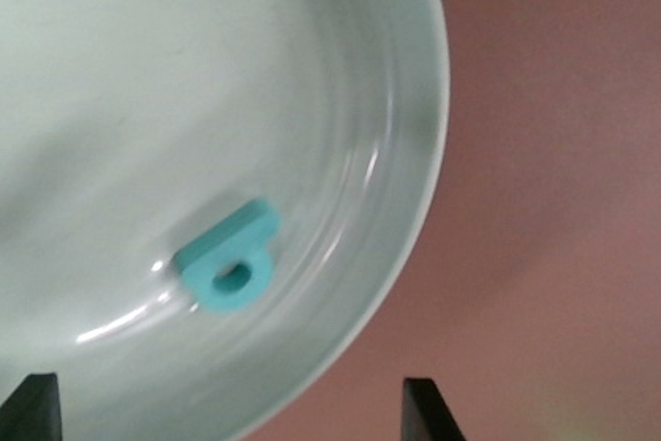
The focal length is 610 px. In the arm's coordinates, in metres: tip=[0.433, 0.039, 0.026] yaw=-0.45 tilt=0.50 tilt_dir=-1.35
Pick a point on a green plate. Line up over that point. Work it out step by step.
Green plate: pixel (5, 27)
Going straight down, the gripper lands at: (212, 328)
Gap right in the image ≈ -0.040 m
Gap up in the image ≈ 0.096 m
Image right, in the arm's axes = (cos(yaw), sin(yaw)) = (cos(-0.45), sin(-0.45)) = (0.900, -0.435)
Image up, in the arm's axes = (-sin(yaw), cos(yaw)) = (0.435, 0.900)
Move = gap right × image right + gap up × image up = -0.040 × (0.900, -0.435) + 0.096 × (0.435, 0.900) = (0.006, 0.104) m
New position = tip + move = (0.433, 0.039) + (0.006, 0.104) = (0.439, 0.143) m
Length of the move = √(0.006² + 0.104²) = 0.104 m
Lined up already (within 0.02 m)? 0.104 ≥ 0.02, so no
